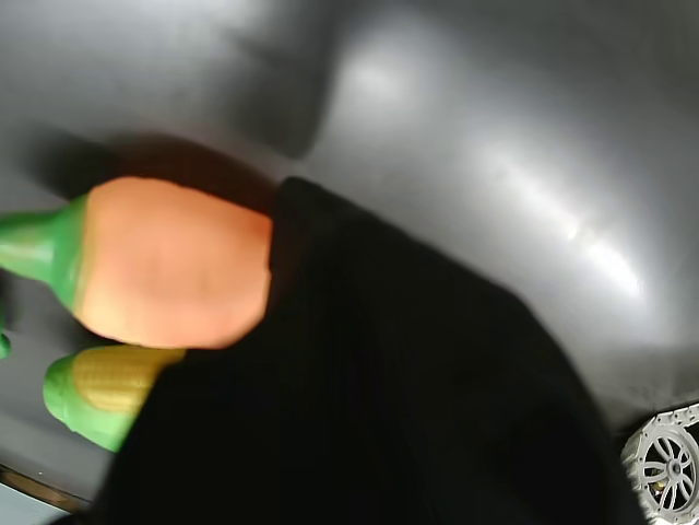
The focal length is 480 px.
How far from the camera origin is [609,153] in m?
0.133

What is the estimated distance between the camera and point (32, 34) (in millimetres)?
93

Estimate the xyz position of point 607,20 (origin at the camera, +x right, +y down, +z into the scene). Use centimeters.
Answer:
(7.7, -7.1, 9.9)

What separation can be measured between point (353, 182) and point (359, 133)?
0.017 m

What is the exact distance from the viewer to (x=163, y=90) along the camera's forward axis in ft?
0.374

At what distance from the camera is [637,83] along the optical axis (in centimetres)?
11.3

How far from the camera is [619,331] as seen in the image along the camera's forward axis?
0.209 metres

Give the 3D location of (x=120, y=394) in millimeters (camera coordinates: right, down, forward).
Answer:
(-81, 48, 155)

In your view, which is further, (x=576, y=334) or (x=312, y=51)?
(x=576, y=334)

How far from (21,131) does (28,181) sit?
0.065 feet

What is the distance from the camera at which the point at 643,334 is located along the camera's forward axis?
21.3 centimetres

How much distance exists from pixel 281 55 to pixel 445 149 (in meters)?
0.055

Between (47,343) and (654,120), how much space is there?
0.911 ft

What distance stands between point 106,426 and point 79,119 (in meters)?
0.115

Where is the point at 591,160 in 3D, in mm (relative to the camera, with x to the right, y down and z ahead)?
(84, -35, 135)

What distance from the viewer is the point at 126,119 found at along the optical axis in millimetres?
119

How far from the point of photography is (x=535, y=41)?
10.7 centimetres

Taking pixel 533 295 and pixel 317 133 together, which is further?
pixel 533 295

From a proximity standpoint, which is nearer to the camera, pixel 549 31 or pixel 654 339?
pixel 549 31

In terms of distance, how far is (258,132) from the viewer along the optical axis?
0.126 metres
